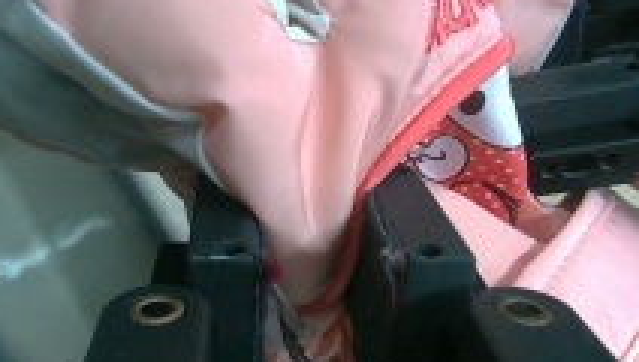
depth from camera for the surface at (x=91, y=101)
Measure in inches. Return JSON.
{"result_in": 3.5}
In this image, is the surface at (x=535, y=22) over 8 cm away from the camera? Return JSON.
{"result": true}
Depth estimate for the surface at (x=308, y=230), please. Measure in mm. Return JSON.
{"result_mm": 93}
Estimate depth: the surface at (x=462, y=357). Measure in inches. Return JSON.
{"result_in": 3.0}
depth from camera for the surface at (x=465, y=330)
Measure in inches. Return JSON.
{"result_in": 2.9}
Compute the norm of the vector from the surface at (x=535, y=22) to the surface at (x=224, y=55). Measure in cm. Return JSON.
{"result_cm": 6.8}
